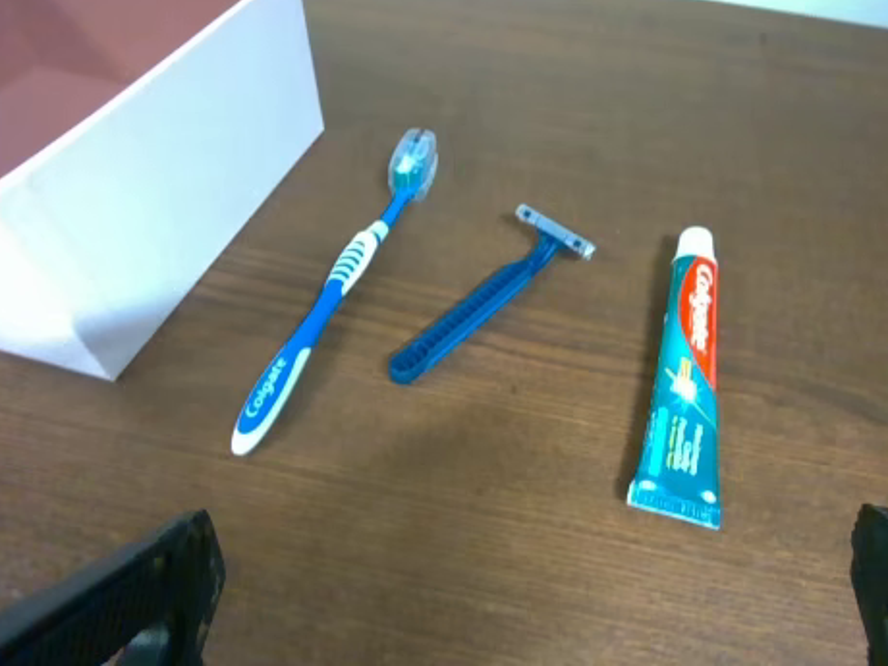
1. Imagine wiping the image blank with a sideways stroke beginning at the left border. Does the toothpaste tube vanish ahead of the centre point?
no
2. For a person standing where the camera is and facing the same way, which hand, left or right, is farther from the toothpaste tube?
left
